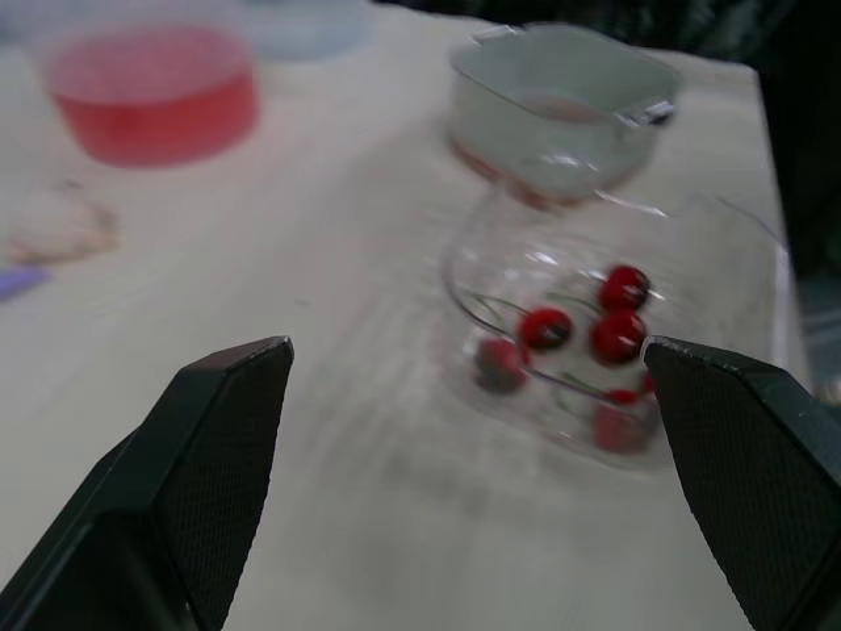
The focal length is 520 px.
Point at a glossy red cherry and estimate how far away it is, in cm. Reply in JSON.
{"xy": [626, 288], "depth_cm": 31.1}
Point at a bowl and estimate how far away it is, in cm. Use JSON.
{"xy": [544, 335], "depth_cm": 29.4}
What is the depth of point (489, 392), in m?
0.283
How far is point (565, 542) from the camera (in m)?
0.232
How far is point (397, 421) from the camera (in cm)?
27.0
